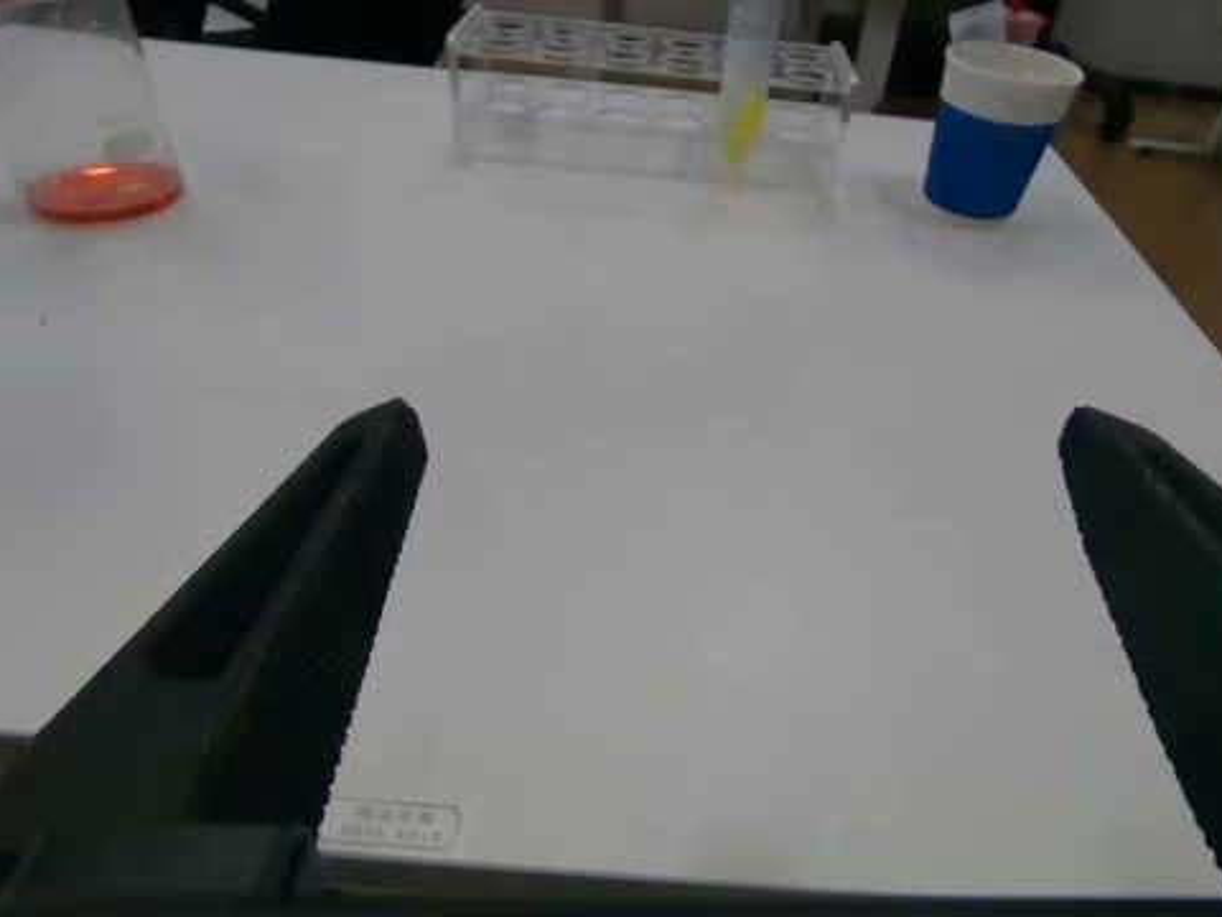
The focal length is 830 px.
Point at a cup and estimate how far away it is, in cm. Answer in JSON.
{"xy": [1011, 85], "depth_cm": 44.4}
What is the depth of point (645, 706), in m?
0.249
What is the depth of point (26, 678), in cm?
23.6
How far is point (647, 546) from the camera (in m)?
0.297
